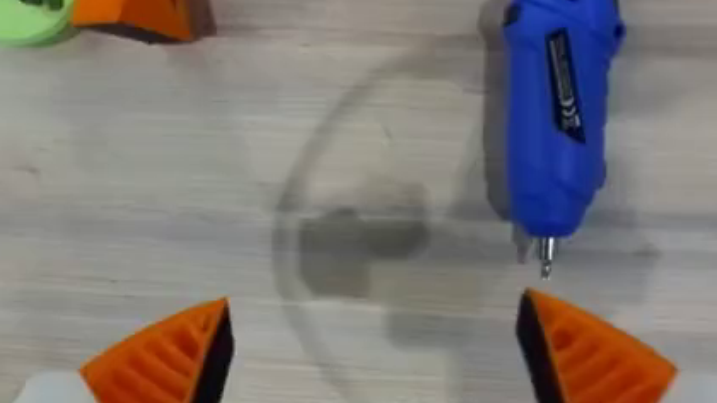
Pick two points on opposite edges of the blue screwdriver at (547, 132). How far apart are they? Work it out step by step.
Physical span: about 4.4 cm
Edges: (507, 132), (603, 132)
Apparent span = 603 - 507 = 96 px
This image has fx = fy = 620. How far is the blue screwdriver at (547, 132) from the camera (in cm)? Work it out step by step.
Depth = focal length * physical span / apparent span = 620 * 4.4 / 96 = 28.4 cm
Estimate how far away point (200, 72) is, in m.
0.333
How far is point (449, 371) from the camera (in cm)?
37.1
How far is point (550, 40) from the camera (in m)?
0.282
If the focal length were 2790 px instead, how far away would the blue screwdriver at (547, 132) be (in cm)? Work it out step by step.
Depth = focal length * physical span / apparent span = 2790 * 4.4 / 96 = 127.9 cm
